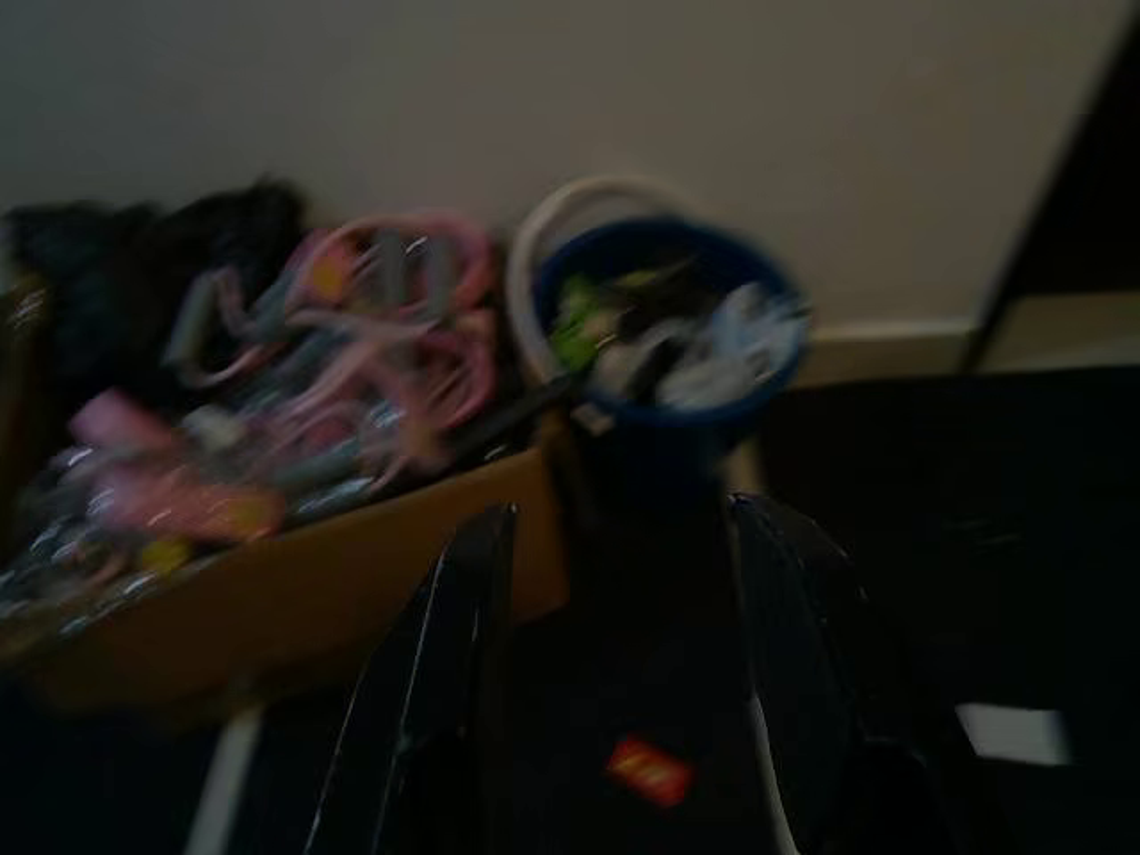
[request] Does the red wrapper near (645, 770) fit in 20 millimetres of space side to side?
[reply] No
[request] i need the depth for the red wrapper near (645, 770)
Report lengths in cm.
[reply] Around 77.3 centimetres
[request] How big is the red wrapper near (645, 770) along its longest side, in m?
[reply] Around 0.084 metres
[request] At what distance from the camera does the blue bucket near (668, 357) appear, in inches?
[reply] Around 30.6 inches
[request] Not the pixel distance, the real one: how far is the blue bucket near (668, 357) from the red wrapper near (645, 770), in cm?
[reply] Around 44.5 centimetres
